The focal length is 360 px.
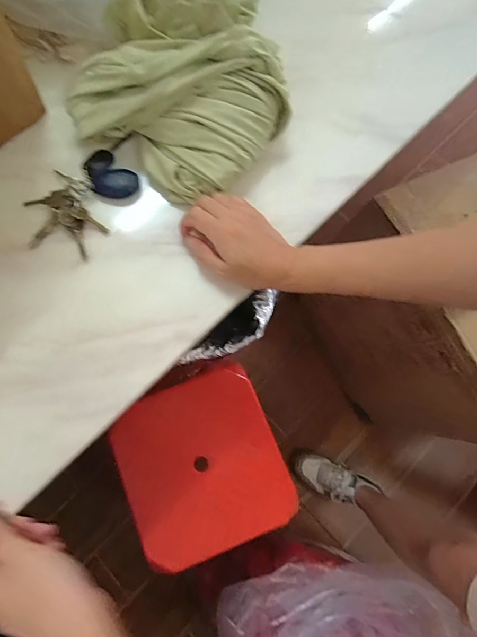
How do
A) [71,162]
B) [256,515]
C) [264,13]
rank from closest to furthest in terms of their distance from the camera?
[71,162] < [264,13] < [256,515]

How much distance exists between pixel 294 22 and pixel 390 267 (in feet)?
1.33

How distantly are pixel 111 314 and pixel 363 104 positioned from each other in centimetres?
42.7

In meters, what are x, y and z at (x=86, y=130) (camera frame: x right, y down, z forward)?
(-0.179, -0.220, 0.383)

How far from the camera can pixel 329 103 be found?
481 millimetres

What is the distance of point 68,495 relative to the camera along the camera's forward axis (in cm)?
83.6

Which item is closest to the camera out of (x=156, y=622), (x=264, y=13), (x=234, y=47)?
(x=234, y=47)

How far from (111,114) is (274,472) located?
23.79 inches

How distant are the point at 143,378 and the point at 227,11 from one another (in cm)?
37.8

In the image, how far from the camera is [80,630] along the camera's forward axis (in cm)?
23.5

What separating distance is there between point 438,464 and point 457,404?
0.76 meters

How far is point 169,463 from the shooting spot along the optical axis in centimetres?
62.3

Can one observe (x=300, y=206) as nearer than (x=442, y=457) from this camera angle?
Yes

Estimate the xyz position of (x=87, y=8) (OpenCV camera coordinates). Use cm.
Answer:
(-18.2, -37.3, 38.4)

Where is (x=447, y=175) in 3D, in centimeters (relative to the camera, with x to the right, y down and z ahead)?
(37.2, -27.0, 72.5)

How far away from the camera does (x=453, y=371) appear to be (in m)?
0.71

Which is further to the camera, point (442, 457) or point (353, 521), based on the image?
point (442, 457)

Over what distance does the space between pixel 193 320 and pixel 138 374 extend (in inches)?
3.24

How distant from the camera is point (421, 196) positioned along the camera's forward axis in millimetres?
707

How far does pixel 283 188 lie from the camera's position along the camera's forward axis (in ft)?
1.47

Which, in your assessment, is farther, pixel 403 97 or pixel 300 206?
pixel 403 97

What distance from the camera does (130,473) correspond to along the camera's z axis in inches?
23.52

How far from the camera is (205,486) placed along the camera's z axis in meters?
0.63
